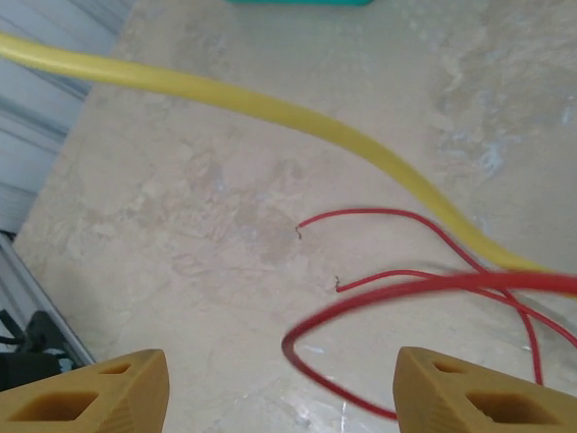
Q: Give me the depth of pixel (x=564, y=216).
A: approx. 0.219 meters
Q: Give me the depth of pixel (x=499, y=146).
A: approx. 0.248 meters
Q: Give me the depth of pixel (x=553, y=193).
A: approx. 0.225 meters
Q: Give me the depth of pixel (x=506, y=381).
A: approx. 0.075 meters
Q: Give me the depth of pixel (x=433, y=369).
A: approx. 0.079 meters
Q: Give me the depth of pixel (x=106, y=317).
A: approx. 0.403 meters
